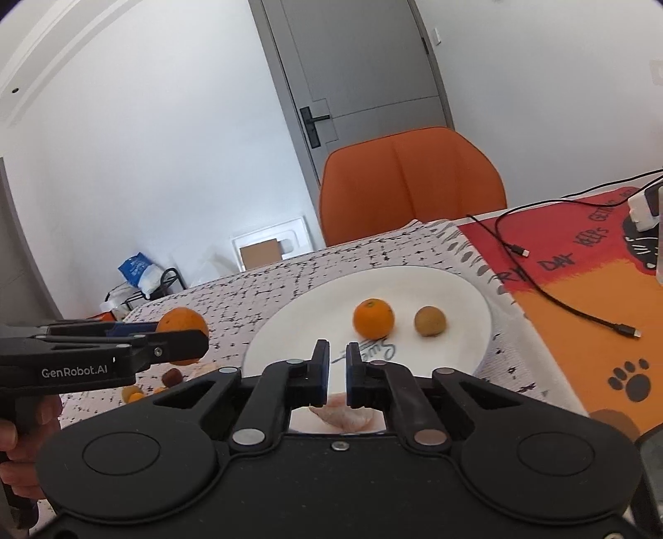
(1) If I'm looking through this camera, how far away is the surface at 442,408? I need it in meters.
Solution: 0.08 meters
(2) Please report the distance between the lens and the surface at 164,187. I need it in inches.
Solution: 65 inches
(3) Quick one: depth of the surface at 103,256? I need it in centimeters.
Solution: 183 centimeters
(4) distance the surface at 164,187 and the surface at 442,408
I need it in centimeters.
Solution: 202 centimeters
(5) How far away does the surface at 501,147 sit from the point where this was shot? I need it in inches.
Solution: 43 inches
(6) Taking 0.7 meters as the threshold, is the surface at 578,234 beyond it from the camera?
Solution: nope
